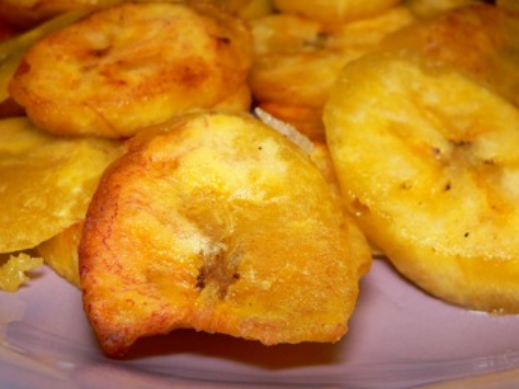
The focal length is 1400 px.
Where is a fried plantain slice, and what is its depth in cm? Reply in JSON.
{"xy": [216, 238], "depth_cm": 21.1}
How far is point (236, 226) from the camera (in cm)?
21.2
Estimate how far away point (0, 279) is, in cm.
22.1
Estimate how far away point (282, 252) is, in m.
0.21
